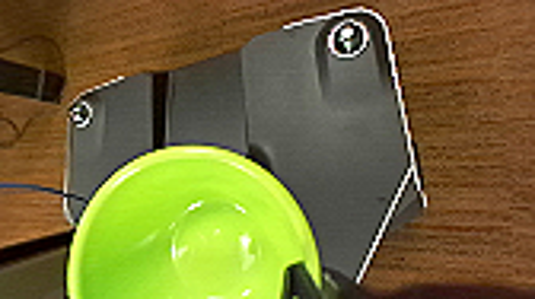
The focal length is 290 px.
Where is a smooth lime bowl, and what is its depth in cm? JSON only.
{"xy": [192, 230], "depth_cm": 16.7}
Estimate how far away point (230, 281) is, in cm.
15.9
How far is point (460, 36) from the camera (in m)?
0.495
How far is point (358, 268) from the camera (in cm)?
36.9
